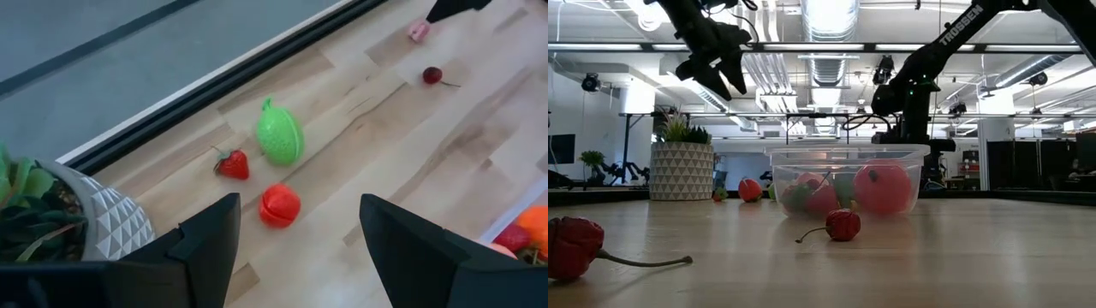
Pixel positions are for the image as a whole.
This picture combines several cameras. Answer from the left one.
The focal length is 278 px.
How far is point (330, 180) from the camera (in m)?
0.330
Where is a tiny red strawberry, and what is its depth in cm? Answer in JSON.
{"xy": [233, 164], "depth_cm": 30.1}
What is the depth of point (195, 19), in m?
1.487
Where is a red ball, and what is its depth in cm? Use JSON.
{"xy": [280, 205], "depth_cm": 27.8}
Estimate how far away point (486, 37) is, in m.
0.429
